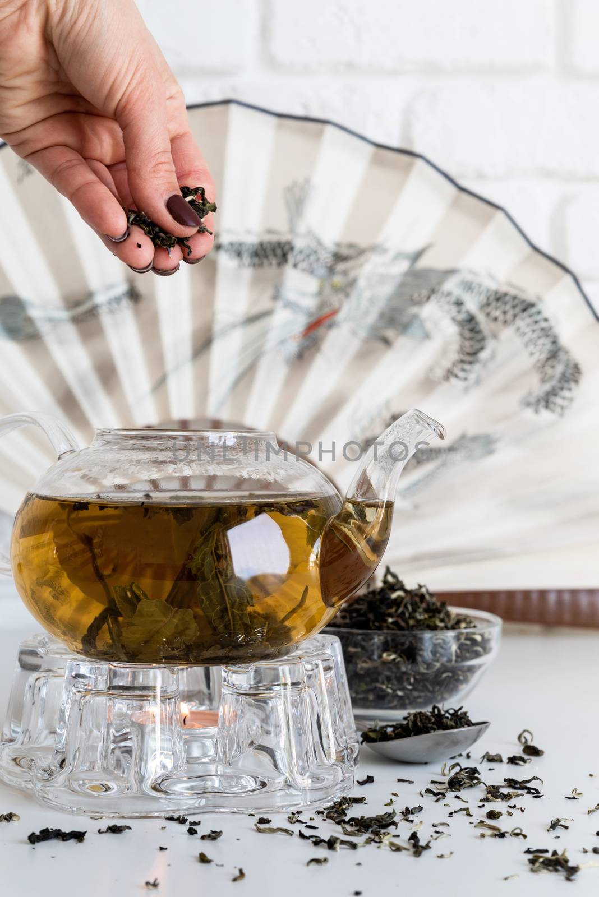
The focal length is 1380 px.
Operator: Give an estimate of the overall length of the glass teapot spout. Report lengths in meters. A rough figure will do.
Robot: 0.08 metres.
Operator: Estimate how far the glass teapot spout near (369, 509) lies from the metal tea scoop near (426, 744) in the physical scene. Report lengths in meters. A rough figure will do.
Robot: 0.10 metres.
